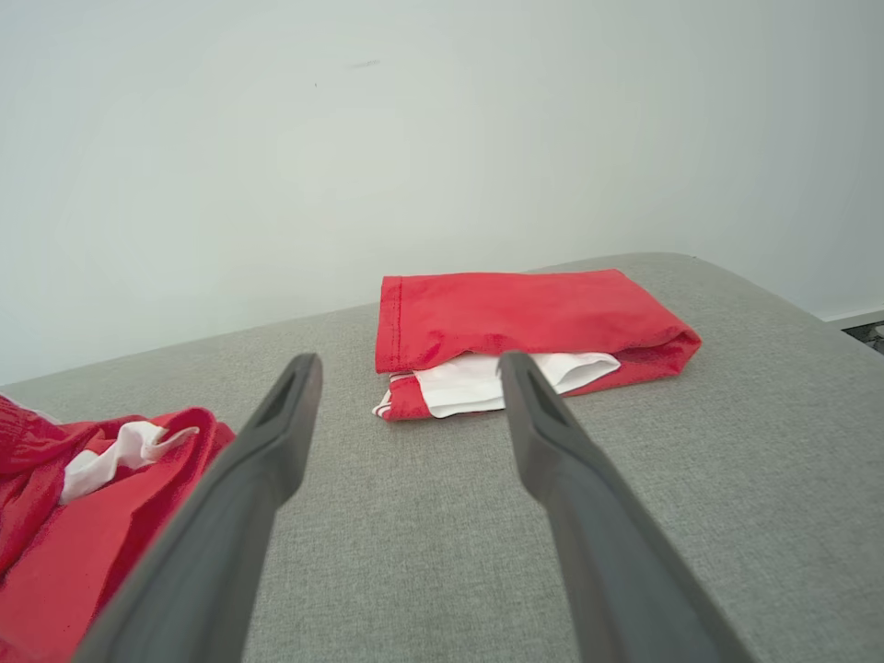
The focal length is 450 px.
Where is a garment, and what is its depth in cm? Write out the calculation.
Location: (585, 311)
Edge pixels: (376, 348), (697, 335)
Size in the image = √((697 - 376)² + (348 - 335)²) = 321 px
Physical size ≈ 19.9 cm
Distance = focal length · physical size / size in the image = 450 · 19.9 / 321 = 27.9 cm
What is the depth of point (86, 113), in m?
0.486
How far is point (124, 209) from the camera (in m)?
0.543
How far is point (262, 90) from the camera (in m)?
0.496
